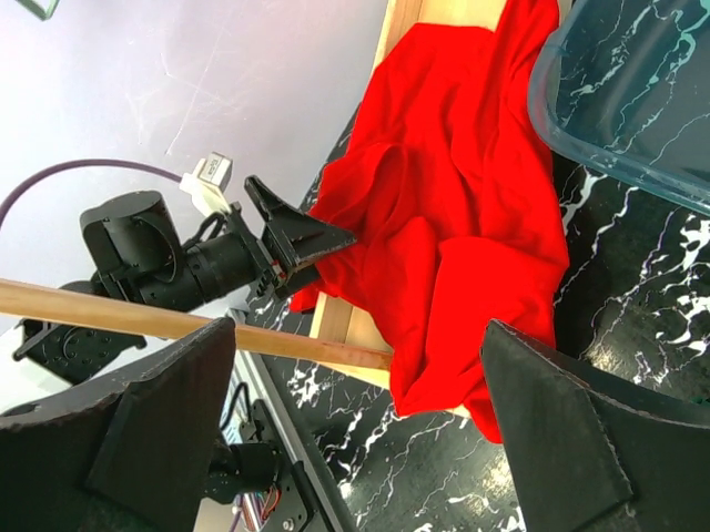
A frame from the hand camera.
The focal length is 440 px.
Q: Estimate, in the real 3D scene, the distance from the spot at pixel (245, 405) to the spot at pixel (601, 49).
A: 0.645 m
Q: Has the spot at pixel (618, 263) got more than 0.15 m of space between it and the camera? Return a boolean.
A: True
Q: Which lies at a shorter distance from the camera: the spot at pixel (425, 302) or the spot at pixel (547, 94)?
A: The spot at pixel (547, 94)
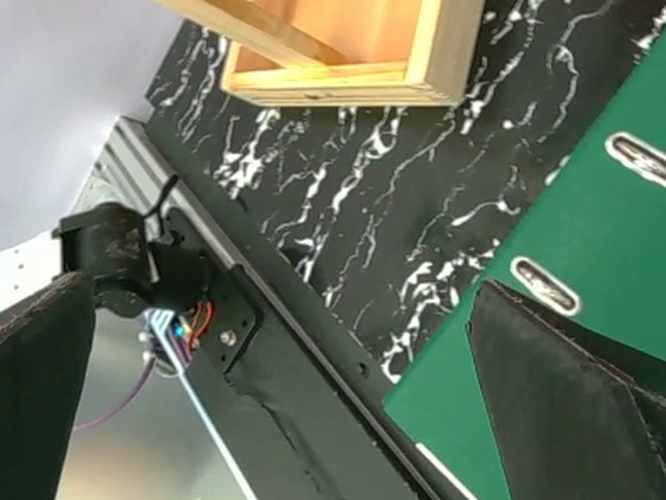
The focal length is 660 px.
Q: Estimate, in the real 3D scene, the distance from the spot at pixel (349, 299) to the spot at pixel (653, 100).
A: 0.274 m
Q: Has the spot at pixel (653, 100) got more than 0.79 m of space between it and the camera? Return a boolean.
A: False
Q: Which lies at a shorter distance from the camera: the spot at pixel (237, 66) or the spot at pixel (100, 56)?
A: The spot at pixel (237, 66)
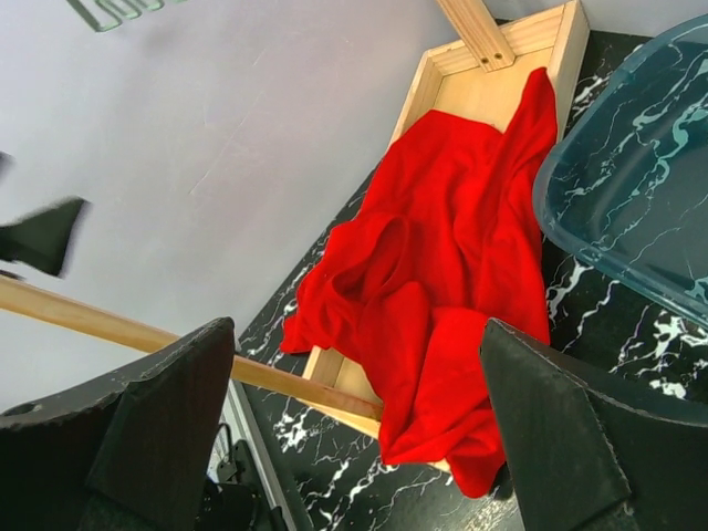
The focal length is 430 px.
Q: Estimate, in the real 3D scene, the distance from the spot at pixel (302, 461) to the spot at pixel (259, 191).
A: 0.409 m
Q: Has the spot at pixel (691, 114) got more than 0.2 m of space between it and the camera? Return a boolean.
A: True
Q: Which lies at a shorter distance from the camera: the spot at pixel (173, 257) or the spot at pixel (534, 129)?
A: The spot at pixel (534, 129)
